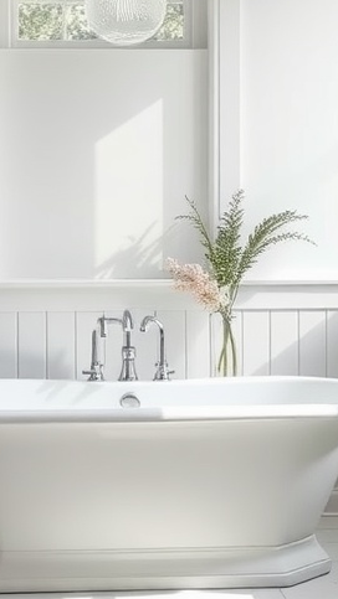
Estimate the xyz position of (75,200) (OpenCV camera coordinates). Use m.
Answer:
(-0.36, -0.38, 4.16)

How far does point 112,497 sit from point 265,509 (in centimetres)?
46

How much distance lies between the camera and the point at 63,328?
4115mm

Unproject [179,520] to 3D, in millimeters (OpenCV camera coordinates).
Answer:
(31, 657, 3245)

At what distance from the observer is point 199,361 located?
4.16m

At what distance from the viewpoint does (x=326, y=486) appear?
11.1 ft

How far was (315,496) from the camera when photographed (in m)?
3.35

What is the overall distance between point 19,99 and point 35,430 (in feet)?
5.25

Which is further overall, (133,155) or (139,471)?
(133,155)

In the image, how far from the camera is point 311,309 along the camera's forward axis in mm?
4202

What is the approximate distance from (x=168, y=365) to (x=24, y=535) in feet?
3.54

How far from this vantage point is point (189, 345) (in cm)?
415

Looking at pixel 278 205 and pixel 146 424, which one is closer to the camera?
pixel 146 424

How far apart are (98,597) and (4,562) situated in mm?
300

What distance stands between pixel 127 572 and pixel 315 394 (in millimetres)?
938

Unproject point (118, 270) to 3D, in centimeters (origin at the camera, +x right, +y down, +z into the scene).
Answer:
(-20, -11, 418)

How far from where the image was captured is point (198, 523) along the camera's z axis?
326 cm

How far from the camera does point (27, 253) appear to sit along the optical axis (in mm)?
4159

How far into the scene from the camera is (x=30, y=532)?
10.5ft

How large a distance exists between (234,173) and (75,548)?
63.3 inches
